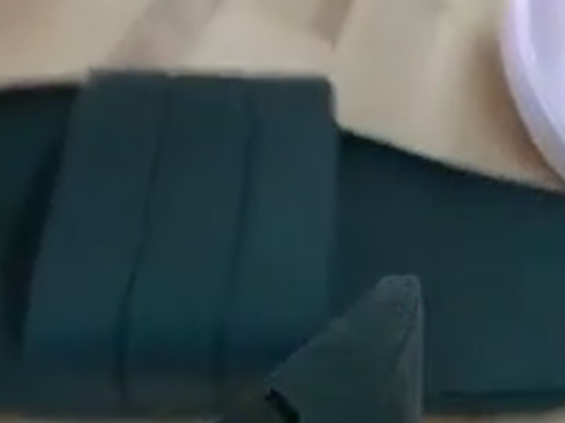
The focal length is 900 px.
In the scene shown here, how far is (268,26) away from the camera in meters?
0.332

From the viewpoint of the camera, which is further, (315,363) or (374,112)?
(374,112)

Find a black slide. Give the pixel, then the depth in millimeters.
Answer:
(171, 251), 220 millimeters

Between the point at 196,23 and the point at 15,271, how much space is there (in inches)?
4.80

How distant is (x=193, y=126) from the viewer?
236 millimetres

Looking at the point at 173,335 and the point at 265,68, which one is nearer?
the point at 173,335

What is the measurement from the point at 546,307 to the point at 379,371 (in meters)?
0.211

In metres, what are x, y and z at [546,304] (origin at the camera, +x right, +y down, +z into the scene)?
(0.083, 0.029, 0.277)

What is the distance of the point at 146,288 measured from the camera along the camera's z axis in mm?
217

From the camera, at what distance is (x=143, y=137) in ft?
0.768

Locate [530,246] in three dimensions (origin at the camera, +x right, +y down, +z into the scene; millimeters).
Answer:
(80, 11, 286)

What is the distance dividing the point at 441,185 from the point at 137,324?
0.379 ft

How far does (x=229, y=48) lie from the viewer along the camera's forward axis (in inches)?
12.70

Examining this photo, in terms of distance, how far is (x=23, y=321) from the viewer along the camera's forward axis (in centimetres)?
23.4

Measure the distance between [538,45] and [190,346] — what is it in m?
0.187

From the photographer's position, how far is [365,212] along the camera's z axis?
0.274 m

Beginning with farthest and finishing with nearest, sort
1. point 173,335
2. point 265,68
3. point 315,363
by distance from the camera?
1. point 265,68
2. point 173,335
3. point 315,363

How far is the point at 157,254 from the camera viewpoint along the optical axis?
22.0 cm
